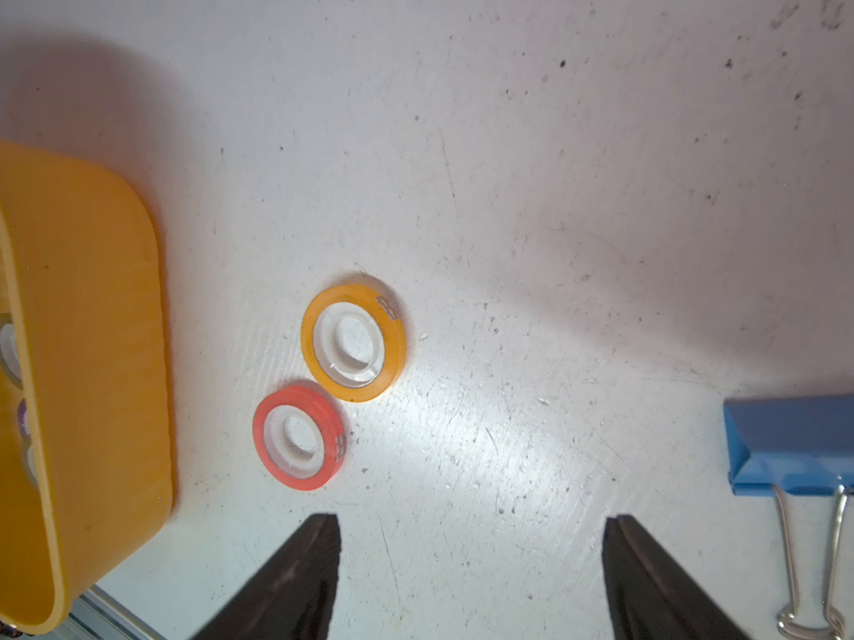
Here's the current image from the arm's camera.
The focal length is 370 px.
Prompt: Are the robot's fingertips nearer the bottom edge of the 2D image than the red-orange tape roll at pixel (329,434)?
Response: Yes.

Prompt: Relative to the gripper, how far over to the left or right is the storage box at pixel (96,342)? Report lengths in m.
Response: 0.191 metres to the left.

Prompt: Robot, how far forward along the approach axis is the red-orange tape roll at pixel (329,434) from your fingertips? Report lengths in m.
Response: About 0.085 metres.

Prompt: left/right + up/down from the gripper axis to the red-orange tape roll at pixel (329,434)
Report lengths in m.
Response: 0.081 metres to the left; 0.044 metres down.

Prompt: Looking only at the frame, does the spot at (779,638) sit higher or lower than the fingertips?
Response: Lower.

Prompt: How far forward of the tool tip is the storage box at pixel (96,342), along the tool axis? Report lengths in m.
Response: About 0.094 metres.

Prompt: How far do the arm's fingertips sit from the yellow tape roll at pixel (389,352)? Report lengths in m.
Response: About 0.098 metres.

